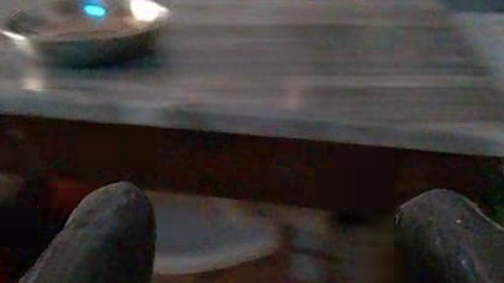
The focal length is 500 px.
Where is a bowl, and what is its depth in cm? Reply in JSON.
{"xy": [69, 27], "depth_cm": 45.7}
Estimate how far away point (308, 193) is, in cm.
35.0
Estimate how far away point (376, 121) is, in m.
0.323
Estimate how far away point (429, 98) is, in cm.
35.2
